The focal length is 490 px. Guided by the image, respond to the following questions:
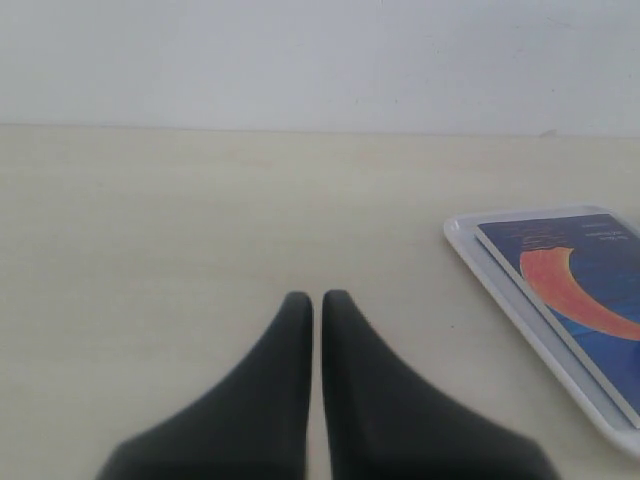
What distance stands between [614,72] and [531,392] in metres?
0.519

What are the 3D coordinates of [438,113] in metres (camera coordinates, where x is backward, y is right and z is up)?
(-0.681, 0.166, 0.144)

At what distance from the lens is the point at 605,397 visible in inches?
12.20

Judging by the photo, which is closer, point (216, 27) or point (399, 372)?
point (399, 372)

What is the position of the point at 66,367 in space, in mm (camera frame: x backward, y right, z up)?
(-334, -169, -101)

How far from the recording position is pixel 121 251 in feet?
1.438

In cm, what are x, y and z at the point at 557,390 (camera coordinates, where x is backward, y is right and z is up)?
(-32.7, 15.7, -11.3)

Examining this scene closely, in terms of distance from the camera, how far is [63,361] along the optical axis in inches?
13.32

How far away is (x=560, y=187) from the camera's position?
576 mm

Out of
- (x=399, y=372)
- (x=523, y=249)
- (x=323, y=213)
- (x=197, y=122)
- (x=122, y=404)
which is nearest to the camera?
(x=399, y=372)

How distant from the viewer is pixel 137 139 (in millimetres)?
635

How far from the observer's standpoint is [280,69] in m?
0.630

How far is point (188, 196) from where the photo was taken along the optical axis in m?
0.522

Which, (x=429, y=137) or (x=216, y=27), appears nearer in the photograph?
(x=216, y=27)

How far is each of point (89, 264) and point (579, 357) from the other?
0.386 m

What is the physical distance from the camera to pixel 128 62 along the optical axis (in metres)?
0.616

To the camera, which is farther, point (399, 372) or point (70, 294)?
point (70, 294)

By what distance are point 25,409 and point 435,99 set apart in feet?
1.866

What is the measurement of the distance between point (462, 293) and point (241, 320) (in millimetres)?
180

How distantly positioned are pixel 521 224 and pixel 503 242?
0.133 feet

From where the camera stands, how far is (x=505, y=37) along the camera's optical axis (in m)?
0.622

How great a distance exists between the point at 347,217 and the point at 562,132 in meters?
0.403

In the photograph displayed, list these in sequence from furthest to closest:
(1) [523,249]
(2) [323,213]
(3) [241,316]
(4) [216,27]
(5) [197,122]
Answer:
(5) [197,122], (4) [216,27], (2) [323,213], (1) [523,249], (3) [241,316]
